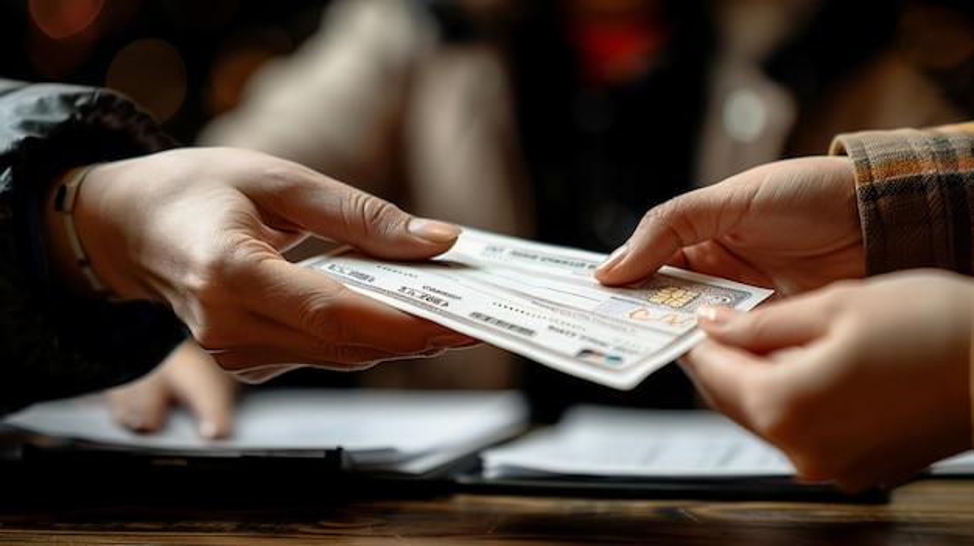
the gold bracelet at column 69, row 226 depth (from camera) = 55.7 centimetres
